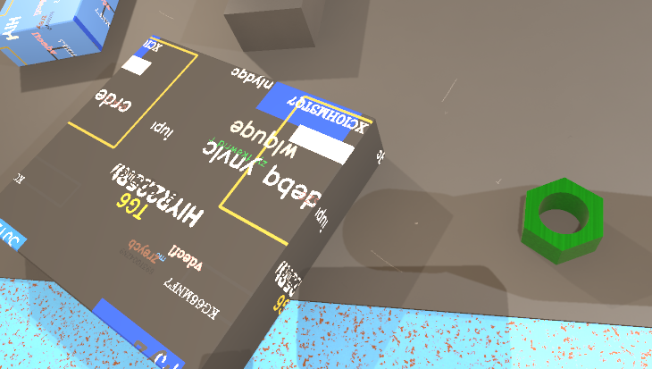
> Which one is more distant from the lens: the nut at column 571, row 204 or the surface at column 539, row 64?
The surface at column 539, row 64.
> How far off is the box at column 188, row 205 from whoever took this picture? In inches, please.
9.7 in.
> Say which is more distant from the camera: the surface at column 211, row 239 or the surface at column 275, row 77.
The surface at column 275, row 77.
> distance from camera to the surface at column 368, row 133? In inches, please.
9.7 in.
> How much distance separates the camera from the surface at column 47, row 249? In inches, please.
10.0 in.
